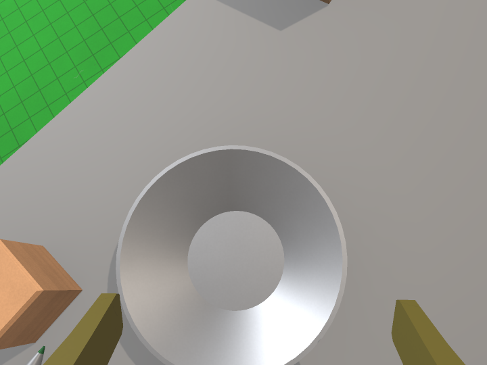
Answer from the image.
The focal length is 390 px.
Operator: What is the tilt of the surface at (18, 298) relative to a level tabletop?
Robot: 0 degrees
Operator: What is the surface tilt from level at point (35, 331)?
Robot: 90 degrees
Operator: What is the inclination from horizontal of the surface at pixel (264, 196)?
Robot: 39 degrees
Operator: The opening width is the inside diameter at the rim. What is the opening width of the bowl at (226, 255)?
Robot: 8 centimetres
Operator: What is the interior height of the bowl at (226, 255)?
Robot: 2 centimetres
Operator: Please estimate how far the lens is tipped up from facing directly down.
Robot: 17 degrees
